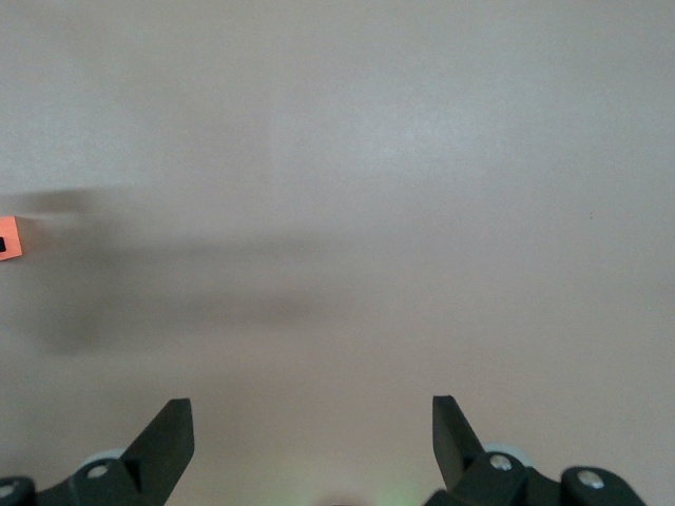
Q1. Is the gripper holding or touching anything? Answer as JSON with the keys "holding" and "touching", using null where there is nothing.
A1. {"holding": null, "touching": null}

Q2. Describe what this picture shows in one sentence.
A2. Two black gripper fingers reach in from the bottom over a plain, pale grey surface with soft shadows, and a small orange object with a black mark is partly visible at the left edge.

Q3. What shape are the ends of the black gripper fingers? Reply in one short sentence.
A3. They are angular and narrow toward the tips.

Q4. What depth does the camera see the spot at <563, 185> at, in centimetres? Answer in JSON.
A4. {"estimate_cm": 58.4}

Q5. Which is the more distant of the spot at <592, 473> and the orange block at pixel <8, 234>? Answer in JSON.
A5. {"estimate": "orange block at pixel <8, 234>"}

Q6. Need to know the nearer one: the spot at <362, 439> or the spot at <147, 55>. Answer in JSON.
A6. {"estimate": "spot at <147, 55>"}

